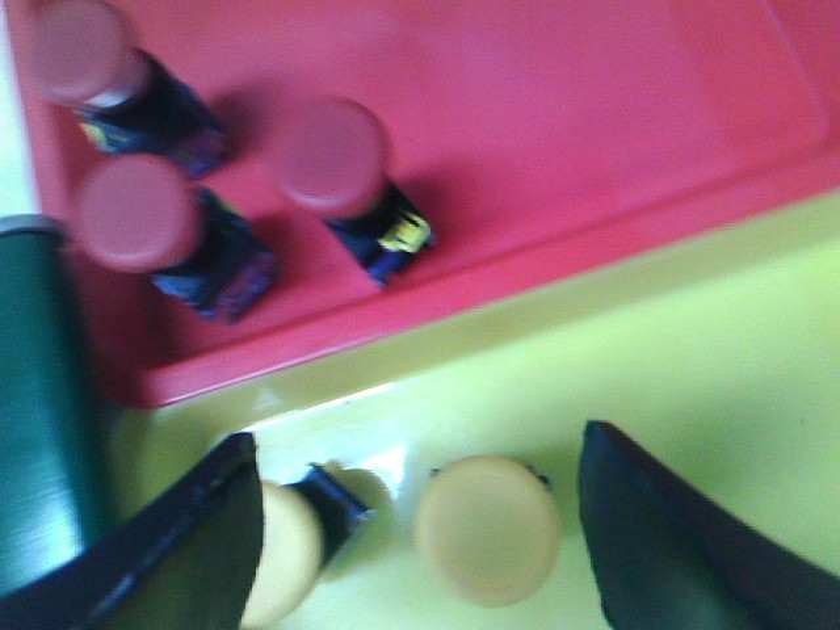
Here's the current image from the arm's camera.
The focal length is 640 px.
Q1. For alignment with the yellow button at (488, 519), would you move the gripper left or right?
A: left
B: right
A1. B

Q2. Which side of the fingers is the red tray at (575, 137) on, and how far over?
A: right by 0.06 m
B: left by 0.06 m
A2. A

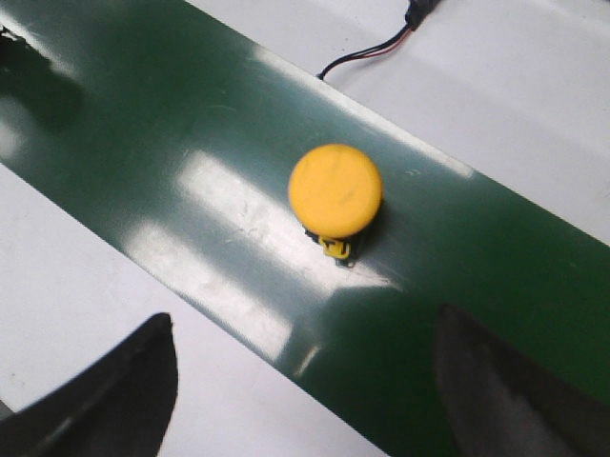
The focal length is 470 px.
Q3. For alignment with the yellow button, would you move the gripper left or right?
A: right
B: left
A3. A

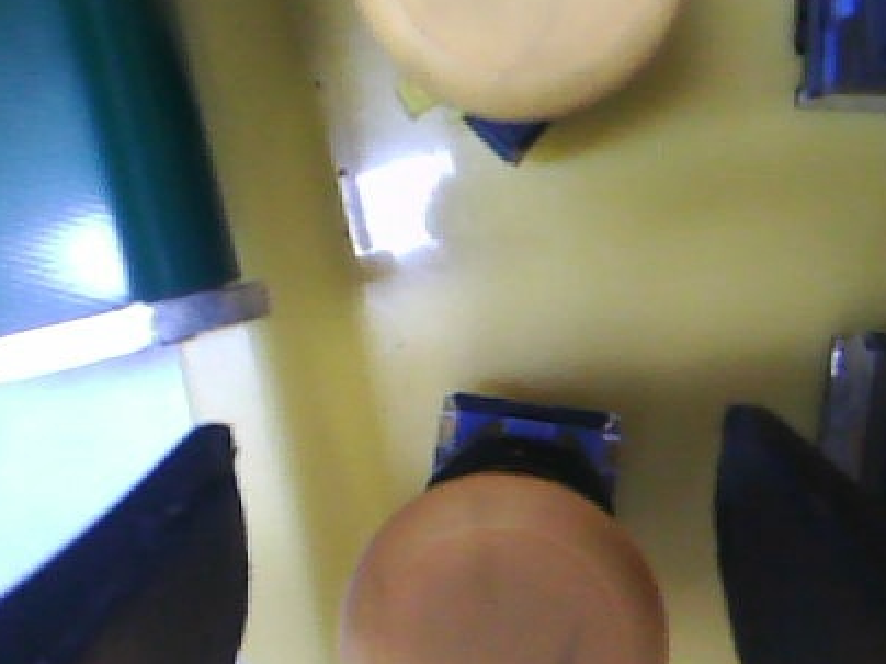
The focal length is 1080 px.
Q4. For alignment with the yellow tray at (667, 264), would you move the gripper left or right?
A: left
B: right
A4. B

